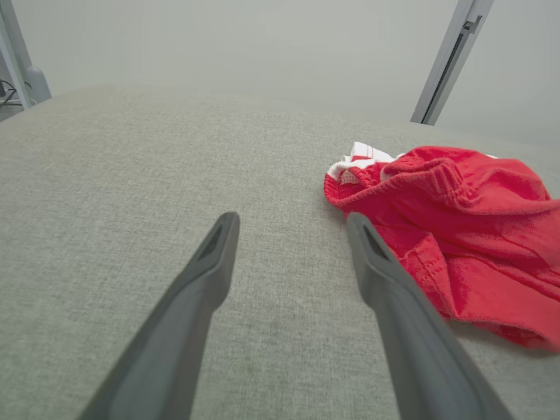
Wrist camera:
Is point 261,318 in excess of 10 cm from the lens? Answer yes or no.
yes
Nearer to camera: point 308,203, or point 35,262?
point 35,262
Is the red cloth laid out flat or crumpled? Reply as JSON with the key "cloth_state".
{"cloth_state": "crumpled"}
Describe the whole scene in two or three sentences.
Two dark grey gripper fingers reach in over a wide grey-beige surface. A red piece of fabric with some white on it lies in a heap on the right. Behind the surface is a pale, plain background with a metal post at the upper right.
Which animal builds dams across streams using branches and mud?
The beaver
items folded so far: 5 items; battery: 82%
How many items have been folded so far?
So far, 5 items have been folded.
Depth of the garment located at 472,239 from the viewer (cm)?
about 15.3 cm
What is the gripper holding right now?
The gripper isn't holding anything.
